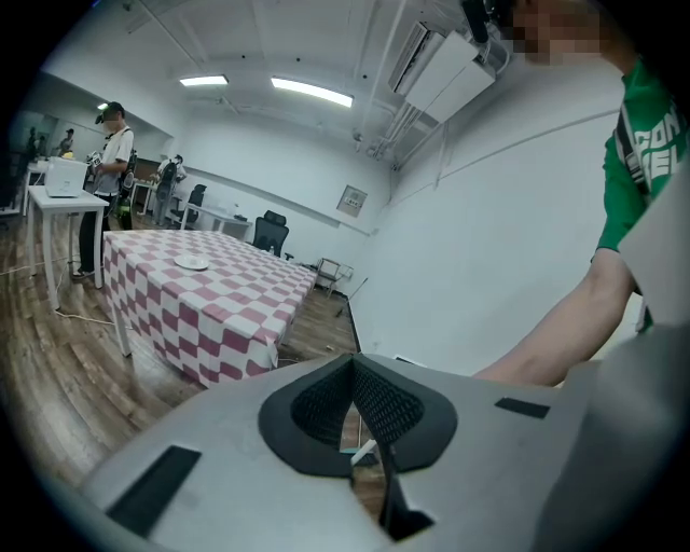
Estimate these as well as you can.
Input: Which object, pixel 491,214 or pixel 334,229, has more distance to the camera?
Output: pixel 334,229
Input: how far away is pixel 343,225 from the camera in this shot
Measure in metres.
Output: 3.24 m
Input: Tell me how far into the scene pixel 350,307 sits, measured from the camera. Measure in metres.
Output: 2.84 m
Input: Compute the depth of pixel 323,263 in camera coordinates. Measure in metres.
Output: 3.25 m
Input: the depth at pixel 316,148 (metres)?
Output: 2.78 m
